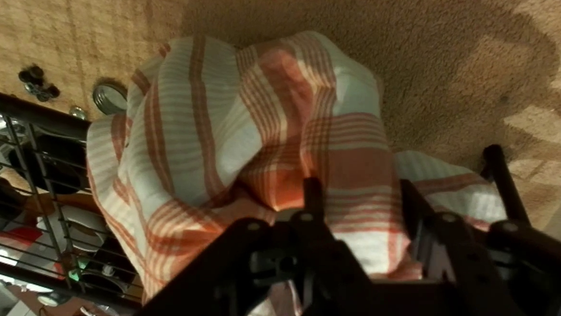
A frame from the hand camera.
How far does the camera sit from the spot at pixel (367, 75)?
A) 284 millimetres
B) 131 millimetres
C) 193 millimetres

C

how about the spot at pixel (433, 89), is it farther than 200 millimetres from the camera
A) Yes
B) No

A

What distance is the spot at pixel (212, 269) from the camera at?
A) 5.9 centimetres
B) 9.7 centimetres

B

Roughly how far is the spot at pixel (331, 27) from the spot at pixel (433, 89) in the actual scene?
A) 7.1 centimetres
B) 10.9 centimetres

B

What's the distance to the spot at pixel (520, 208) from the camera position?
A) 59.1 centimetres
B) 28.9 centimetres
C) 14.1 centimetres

B

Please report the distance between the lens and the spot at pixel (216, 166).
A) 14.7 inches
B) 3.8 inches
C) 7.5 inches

C

